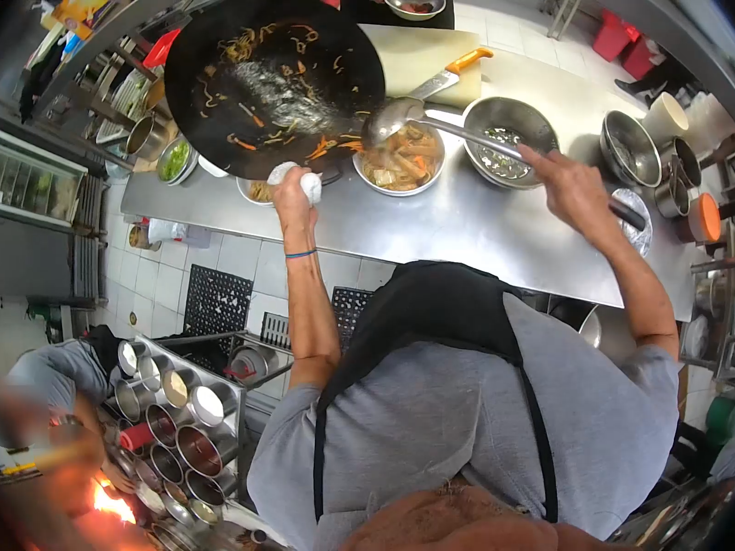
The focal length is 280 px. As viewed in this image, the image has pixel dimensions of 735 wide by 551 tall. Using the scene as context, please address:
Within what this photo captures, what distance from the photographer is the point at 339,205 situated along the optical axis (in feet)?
2.089

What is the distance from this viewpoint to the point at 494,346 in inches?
9.88

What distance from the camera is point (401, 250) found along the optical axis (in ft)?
1.996

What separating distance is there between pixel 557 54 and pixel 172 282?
3.233m

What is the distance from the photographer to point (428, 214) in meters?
0.599

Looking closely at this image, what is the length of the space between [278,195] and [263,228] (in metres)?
0.390

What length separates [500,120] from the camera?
49.0cm

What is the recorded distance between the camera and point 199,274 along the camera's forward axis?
1.550m

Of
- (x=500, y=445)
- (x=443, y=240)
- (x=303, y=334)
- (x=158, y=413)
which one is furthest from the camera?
(x=158, y=413)

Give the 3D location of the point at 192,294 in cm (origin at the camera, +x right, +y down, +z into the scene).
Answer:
(-110.0, 12.6, 154.3)

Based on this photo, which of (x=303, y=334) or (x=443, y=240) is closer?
(x=303, y=334)

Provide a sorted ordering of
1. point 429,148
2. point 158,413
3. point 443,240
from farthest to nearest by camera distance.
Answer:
1. point 158,413
2. point 443,240
3. point 429,148

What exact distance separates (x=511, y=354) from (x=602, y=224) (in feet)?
0.719

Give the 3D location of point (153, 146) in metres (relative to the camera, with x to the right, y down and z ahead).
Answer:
(-0.720, -0.425, 0.674)

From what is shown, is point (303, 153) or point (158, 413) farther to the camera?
point (158, 413)

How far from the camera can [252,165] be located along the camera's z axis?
42.4 cm

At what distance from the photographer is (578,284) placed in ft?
1.721

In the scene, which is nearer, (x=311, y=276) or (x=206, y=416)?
(x=311, y=276)

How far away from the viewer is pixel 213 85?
400mm

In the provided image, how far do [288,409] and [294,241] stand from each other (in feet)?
0.821

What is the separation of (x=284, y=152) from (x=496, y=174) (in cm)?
44.0

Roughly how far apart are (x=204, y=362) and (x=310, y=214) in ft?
4.760

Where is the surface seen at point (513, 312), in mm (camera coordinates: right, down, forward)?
(166, 43, 290)
